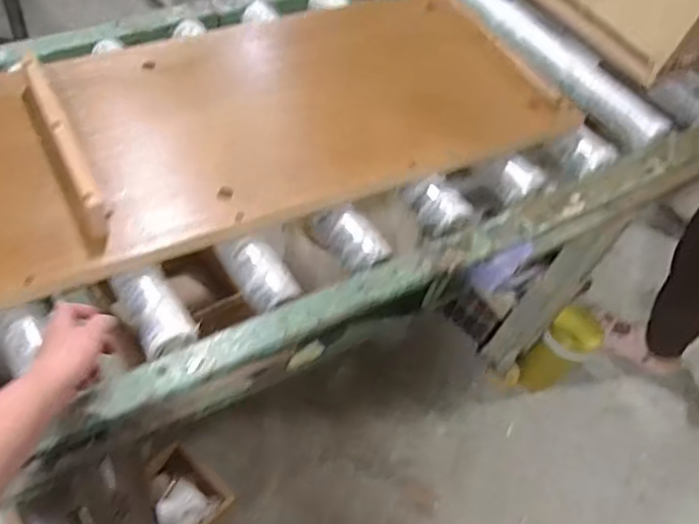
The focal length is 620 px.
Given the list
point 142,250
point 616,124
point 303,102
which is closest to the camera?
point 142,250

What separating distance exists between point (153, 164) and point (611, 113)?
785 mm

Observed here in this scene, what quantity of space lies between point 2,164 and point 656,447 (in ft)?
5.252

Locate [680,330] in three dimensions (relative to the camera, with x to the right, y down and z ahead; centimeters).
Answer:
(80.6, 18.2, 166.9)

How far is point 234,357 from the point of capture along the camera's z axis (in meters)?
0.711

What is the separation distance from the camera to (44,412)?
476mm

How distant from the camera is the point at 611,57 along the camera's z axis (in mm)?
1254

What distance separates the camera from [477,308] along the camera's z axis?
1.628m

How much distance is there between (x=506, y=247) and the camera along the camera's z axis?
94.4cm

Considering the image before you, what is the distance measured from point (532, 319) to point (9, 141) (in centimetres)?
108.2

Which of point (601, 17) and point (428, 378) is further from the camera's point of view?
point (428, 378)

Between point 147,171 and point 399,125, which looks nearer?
point 147,171

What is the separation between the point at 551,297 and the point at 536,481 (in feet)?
1.533

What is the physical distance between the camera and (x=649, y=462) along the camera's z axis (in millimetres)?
1600

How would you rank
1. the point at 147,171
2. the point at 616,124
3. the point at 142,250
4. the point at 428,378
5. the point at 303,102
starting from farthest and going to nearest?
the point at 428,378 > the point at 616,124 > the point at 303,102 > the point at 147,171 > the point at 142,250

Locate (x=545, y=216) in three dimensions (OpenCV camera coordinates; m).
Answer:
(0.284, -0.062, 0.993)

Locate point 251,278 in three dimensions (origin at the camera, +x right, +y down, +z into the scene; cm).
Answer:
(-13.1, 2.2, 79.5)

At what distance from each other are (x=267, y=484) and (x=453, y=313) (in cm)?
68.0

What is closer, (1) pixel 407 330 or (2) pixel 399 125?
(2) pixel 399 125

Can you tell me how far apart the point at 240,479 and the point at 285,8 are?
975 millimetres

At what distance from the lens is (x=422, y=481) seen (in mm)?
1460

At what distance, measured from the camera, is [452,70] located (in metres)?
1.091

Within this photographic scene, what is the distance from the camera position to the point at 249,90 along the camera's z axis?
3.263 feet
